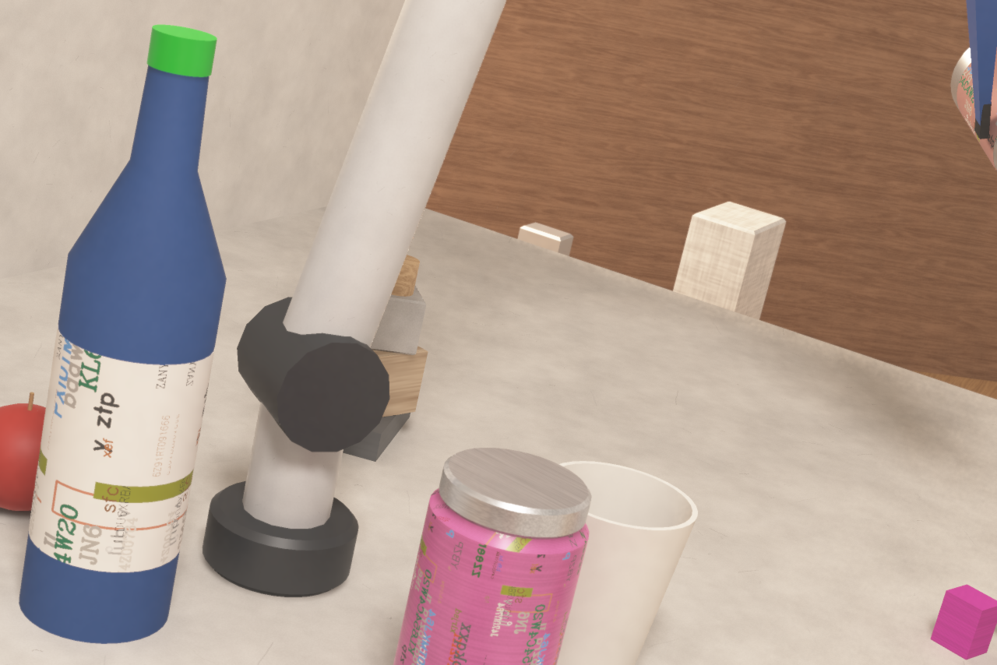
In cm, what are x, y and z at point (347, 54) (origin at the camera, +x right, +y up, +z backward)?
(-15.0, 27.7, -168.5)

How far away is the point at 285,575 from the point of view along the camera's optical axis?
36.17 inches

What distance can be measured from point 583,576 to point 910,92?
3.615 m

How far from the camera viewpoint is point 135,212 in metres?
0.787

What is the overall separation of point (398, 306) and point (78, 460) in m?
0.359

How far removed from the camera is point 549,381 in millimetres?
1368

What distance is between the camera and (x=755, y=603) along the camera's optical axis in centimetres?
105.1

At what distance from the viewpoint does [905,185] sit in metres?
4.361

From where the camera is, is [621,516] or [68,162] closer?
[621,516]

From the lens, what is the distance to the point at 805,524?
46.98 inches

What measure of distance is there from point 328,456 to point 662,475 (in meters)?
0.369

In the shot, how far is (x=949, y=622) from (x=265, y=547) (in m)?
0.429

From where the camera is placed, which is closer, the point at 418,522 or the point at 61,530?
the point at 61,530

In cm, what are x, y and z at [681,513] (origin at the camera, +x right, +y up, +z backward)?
(9.9, -9.8, -91.5)

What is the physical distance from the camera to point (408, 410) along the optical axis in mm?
1174

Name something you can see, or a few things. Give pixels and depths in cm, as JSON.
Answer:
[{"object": "block", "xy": [966, 621], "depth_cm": 103.6}, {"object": "bottle", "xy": [130, 374], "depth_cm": 79.6}]

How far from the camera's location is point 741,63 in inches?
163.05

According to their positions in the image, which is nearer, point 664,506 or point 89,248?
point 89,248
